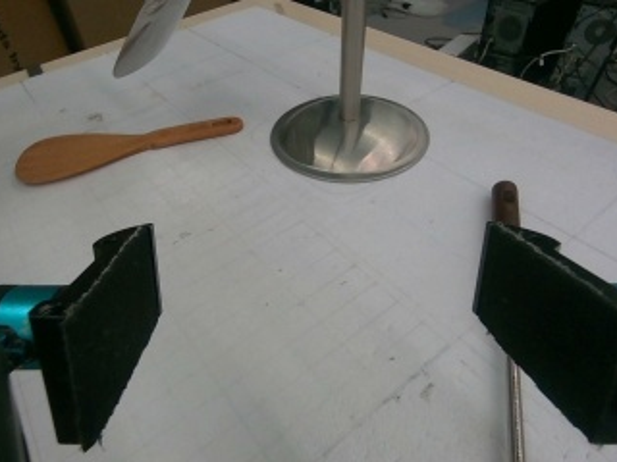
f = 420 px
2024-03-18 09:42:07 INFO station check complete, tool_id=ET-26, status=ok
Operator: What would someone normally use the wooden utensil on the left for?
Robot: It's normally used for stirring, turning or serving food while cooking.
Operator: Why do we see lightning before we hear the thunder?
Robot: Light travels much faster than sound, so the flash reaches us first.
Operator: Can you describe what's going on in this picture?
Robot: A robot gripper with two dark jaws is held over a white work surface. A wooden spatula lies on the left, a round metal piece with an upright rod is near the back, and a thin rod with a brown handle is on the right. Cardboard and some electronic equipment with cables can be seen in the background.
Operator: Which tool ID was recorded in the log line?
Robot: The recorded tool ID was ET-26.
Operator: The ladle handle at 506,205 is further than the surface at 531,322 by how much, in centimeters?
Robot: 22.1 cm
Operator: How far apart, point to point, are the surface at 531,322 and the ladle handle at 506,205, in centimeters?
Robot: 24.3 cm
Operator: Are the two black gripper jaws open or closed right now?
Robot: Open
